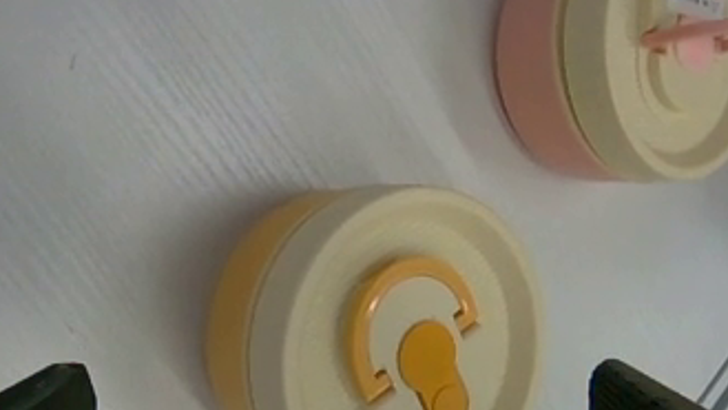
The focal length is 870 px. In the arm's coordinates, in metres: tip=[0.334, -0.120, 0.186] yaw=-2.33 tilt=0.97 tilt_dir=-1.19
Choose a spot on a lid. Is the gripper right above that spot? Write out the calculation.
Lid: pixel (397, 318)
Going straight down, the gripper lands at: (78, 322)
Error right in the image ≈ 0.090 m
Error up in the image ≈ 0.001 m
Image right, in the arm's axes = (cos(yaw), sin(yaw)) = (cos(-2.33), sin(-2.33)) = (-0.688, -0.725)
Image up, in the arm's axes = (-sin(yaw), cos(yaw)) = (0.725, -0.688)
Move = error right · image right + error up · image up = 0.090 · (-0.688, -0.725) + 0.001 · (0.725, -0.688) = (-0.061, -0.066) m
Target = tip + move = (0.334, -0.120) + (-0.061, -0.066) = (0.273, -0.186) m
Length of the move = √((-0.061)² + (-0.066)²) = 0.090 m
Lined up (within 0.02 m)? 0.090 ≥ 0.02, so no
